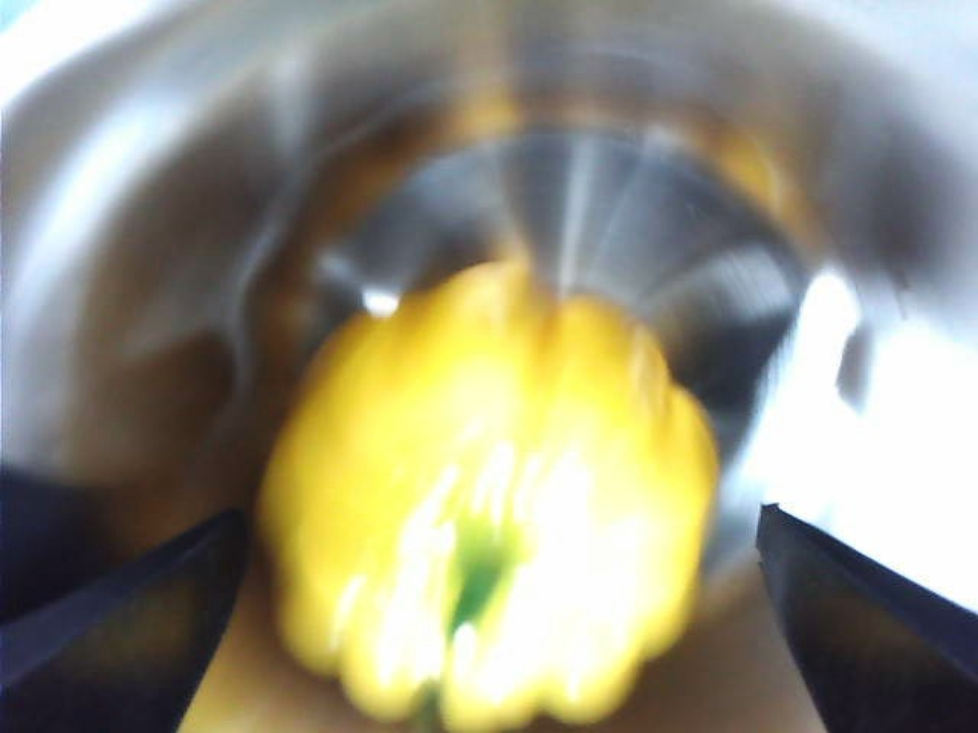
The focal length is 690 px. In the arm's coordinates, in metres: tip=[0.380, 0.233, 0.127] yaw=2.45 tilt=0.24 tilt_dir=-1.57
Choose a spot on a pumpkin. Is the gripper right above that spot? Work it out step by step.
Pumpkin: at (489, 565)
Going straight down, the gripper lands at: (506, 529)
Gap right in the picture ≈ -0.001 m
Gap up in the picture ≈ 0.002 m
Picture right, in the arm's axes = (cos(yaw), sin(yaw)) = (cos(2.45), sin(2.45)) = (-0.770, 0.638)
Picture up, in the arm's axes = (-sin(yaw), cos(yaw)) = (-0.638, -0.770)
Move = gap right × picture right + gap up × picture up = -0.001 × (-0.770, 0.638) + 0.002 × (-0.638, -0.770) = (-0.001, -0.002) m
Target = tip + move = (0.380, 0.233) + (-0.001, -0.002) = (0.379, 0.231) m
Length of the move = √((-0.001)² + (-0.002)²) = 0.002 m
Lined up (within 0.02 m)? 0.002 < 0.02, so yes
